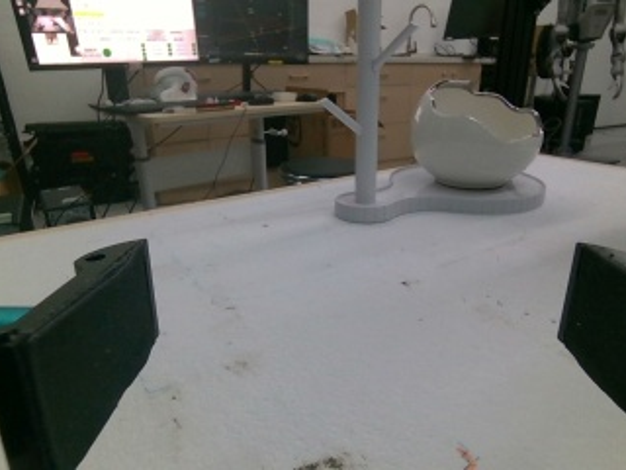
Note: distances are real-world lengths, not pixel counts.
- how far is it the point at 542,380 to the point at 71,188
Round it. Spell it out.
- one hundred ninety-two centimetres
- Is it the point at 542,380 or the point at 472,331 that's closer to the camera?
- the point at 542,380
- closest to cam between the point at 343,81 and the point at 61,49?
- the point at 61,49
